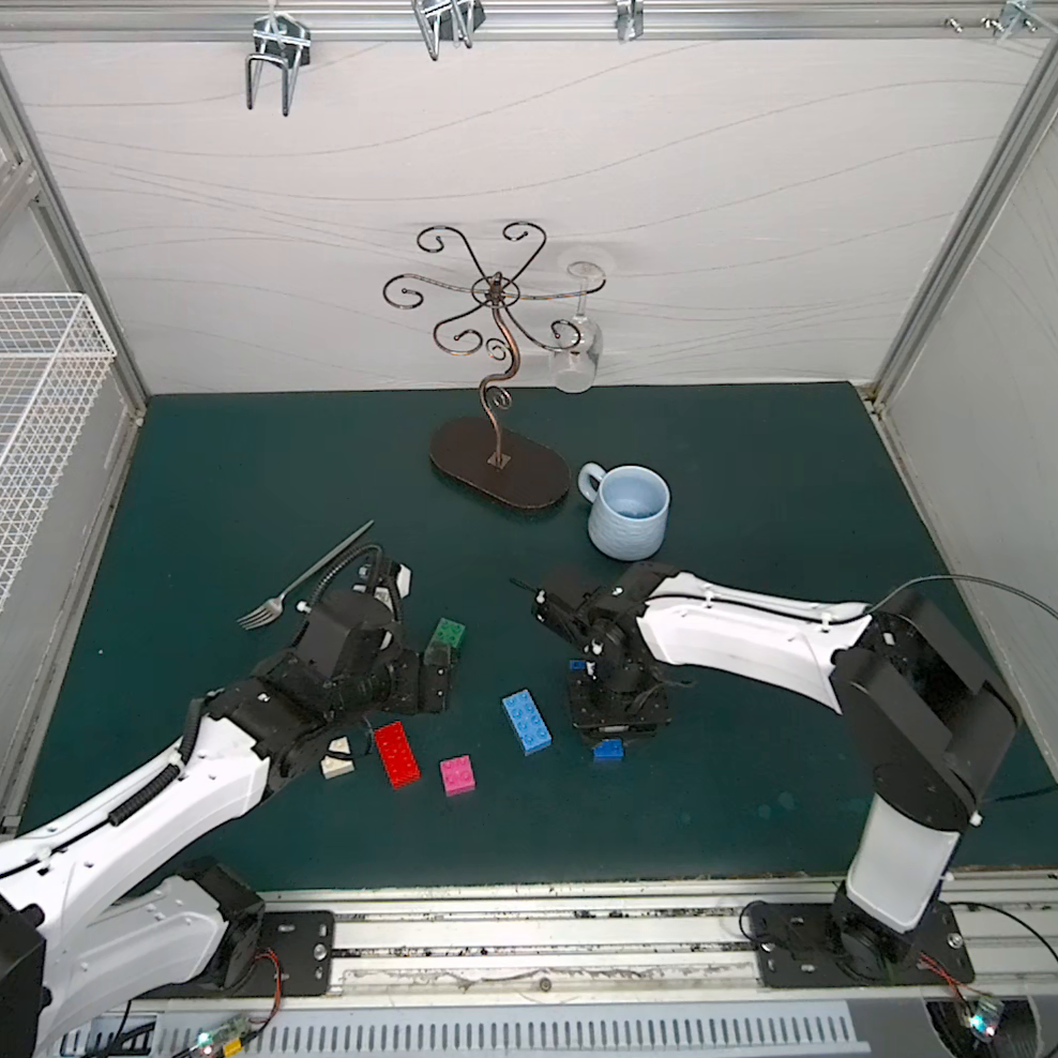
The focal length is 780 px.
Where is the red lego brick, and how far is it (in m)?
(403, 769), 0.850 m
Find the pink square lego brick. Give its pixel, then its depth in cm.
(457, 773), 85.0 cm
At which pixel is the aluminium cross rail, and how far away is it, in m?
(410, 16), 0.685 m
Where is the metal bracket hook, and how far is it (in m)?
(1021, 10), 0.785 m
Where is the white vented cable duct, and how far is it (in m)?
(157, 1038), 0.714 m
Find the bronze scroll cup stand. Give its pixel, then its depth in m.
(486, 463), 1.130 m
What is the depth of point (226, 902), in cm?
64.7
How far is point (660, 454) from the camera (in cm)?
119.0
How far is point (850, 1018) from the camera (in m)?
0.725
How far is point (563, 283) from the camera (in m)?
0.910
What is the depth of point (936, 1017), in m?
0.729
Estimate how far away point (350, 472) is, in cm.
115.2
